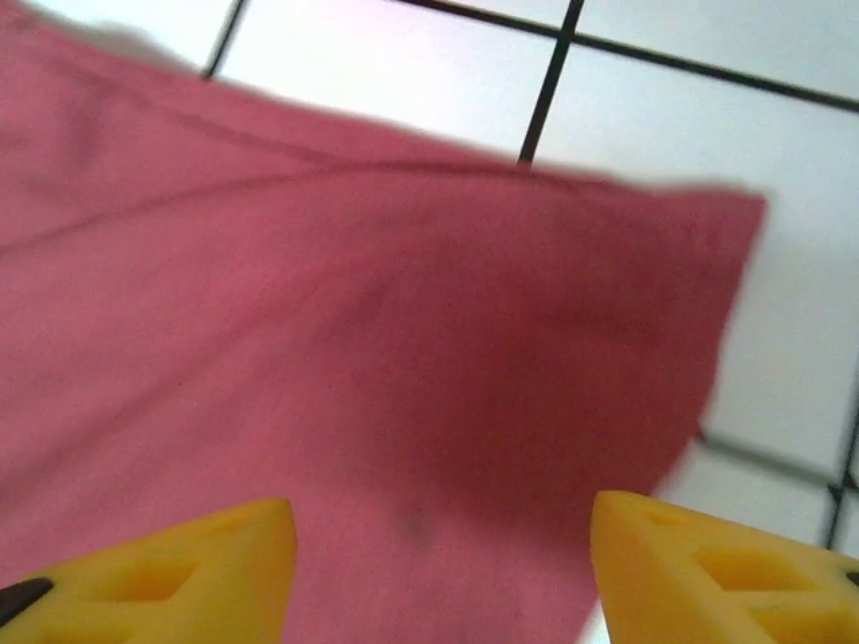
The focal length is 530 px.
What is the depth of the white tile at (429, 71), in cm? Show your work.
Actual span ≈ 9.3 cm
Opposite edges: (242, 25), (535, 97)
Apparent span = √((535 - 242)² + (97 - 25)²) = 302 px
Distance from the camera = focal length × actual span / apparent span = 530 × 9.3 / 302 = 16.3 cm
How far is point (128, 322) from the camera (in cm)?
15.1
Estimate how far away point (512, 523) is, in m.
0.134
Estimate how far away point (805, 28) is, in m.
0.146
